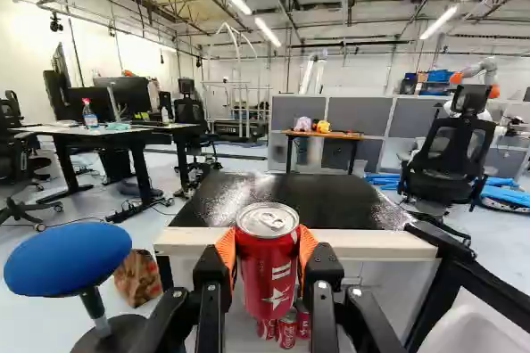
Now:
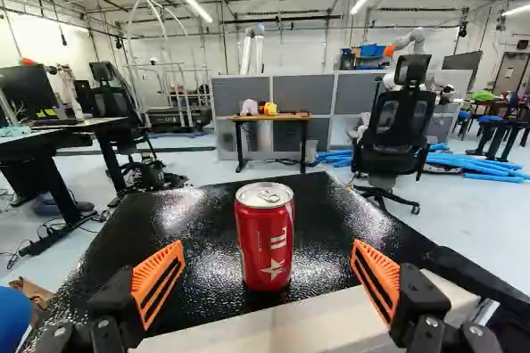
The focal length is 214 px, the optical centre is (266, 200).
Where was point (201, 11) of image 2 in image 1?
[271, 36]
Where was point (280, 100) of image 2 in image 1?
[334, 119]
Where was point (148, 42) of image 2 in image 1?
[222, 62]
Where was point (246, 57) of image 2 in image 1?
[307, 79]
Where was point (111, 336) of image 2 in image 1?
on the gripper
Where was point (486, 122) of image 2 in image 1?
out of view
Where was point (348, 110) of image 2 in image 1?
[403, 133]
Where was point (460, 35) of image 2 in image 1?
out of view
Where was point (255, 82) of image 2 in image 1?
[312, 101]
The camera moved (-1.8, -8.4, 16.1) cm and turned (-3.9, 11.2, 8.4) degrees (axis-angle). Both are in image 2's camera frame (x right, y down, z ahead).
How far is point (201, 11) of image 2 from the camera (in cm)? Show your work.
In image 1: (271, 36)
Lens distortion: small
With the camera's turn undone = (271, 36) rotated by (3.9, -11.2, -8.4) degrees = (201, 11)
Disparity in x = 201 - 201 = 0 px, too small to triangulate
Estimated depth ≈ 552.2 cm
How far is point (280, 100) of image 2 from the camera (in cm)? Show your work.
In image 1: (334, 119)
Lens distortion: small
With the camera's turn undone = (334, 119) rotated by (3.9, -11.2, -8.4) degrees = (278, 99)
Disparity in x = 278 - 280 = -2 px, too small to triangulate
Estimated depth ≈ 286.9 cm
